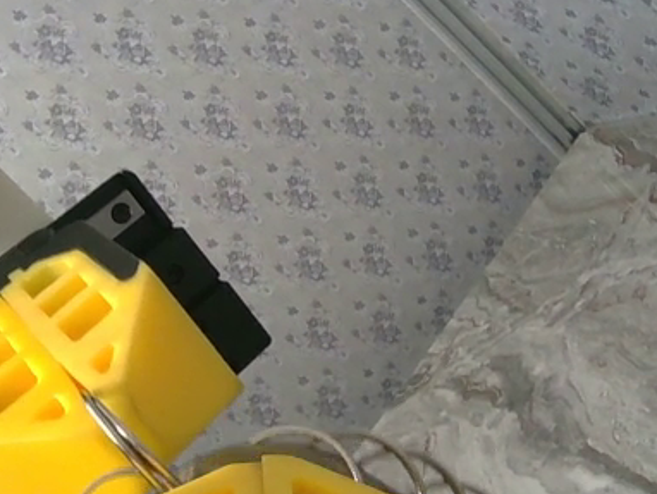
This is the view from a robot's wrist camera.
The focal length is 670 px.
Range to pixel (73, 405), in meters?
0.109
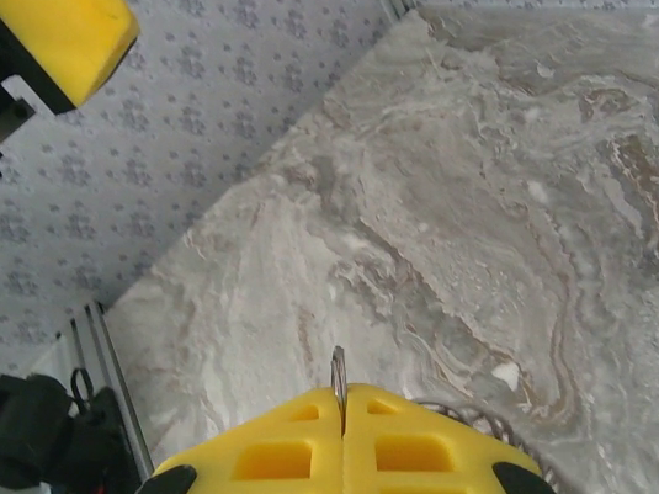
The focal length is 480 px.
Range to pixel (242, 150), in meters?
0.810
